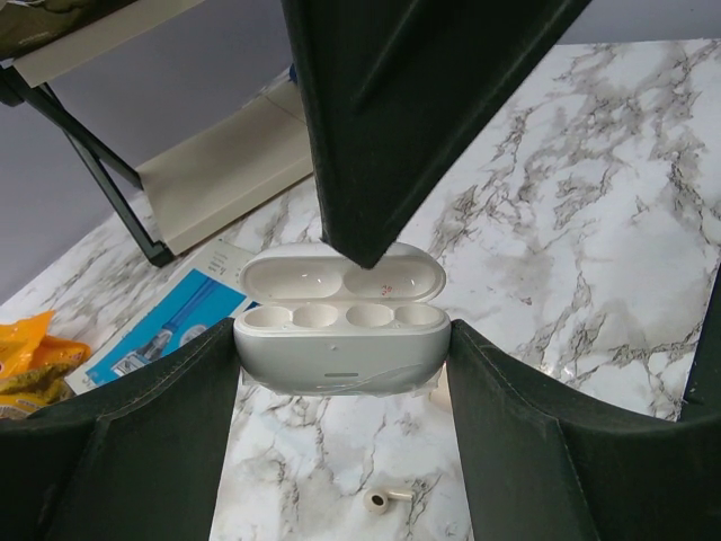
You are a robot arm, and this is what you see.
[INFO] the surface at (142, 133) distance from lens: 658 mm
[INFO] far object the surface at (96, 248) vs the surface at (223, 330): The surface at (96, 248)
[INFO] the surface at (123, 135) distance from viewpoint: 640 mm
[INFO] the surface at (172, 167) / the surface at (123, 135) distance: 93 mm
